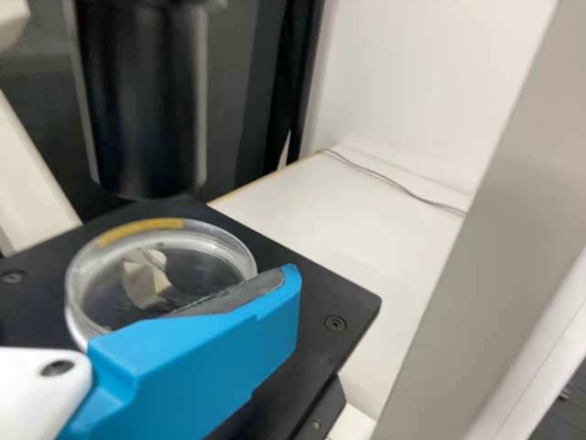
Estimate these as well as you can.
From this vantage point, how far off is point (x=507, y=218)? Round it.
11 centimeters.
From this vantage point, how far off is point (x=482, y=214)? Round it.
12 centimeters.
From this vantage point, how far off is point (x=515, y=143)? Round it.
11 centimeters.
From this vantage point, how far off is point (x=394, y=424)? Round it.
17 centimeters.
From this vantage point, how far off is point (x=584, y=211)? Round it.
10 centimeters.
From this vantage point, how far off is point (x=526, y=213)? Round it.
11 centimeters.
